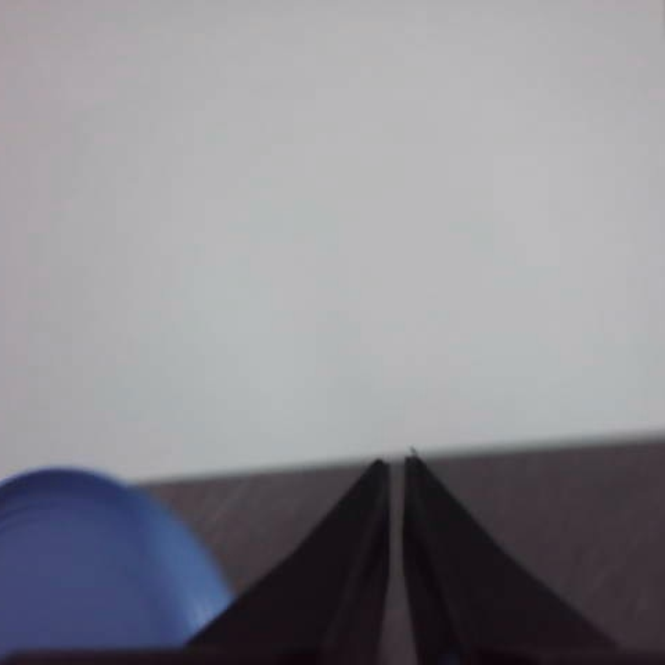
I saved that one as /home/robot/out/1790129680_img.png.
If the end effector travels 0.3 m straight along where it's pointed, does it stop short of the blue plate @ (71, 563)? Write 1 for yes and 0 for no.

0

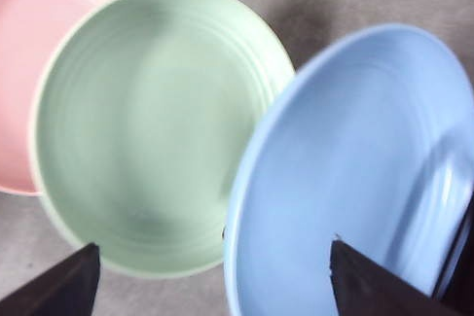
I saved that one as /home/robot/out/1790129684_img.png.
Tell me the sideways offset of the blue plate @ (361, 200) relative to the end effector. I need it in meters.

Best guess: 0.089 m to the right.

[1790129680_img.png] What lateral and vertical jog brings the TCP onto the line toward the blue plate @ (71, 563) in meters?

Correction is 0.184 m to the left and 0.180 m down.

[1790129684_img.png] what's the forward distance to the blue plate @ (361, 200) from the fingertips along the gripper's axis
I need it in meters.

0.132 m along the approach axis.

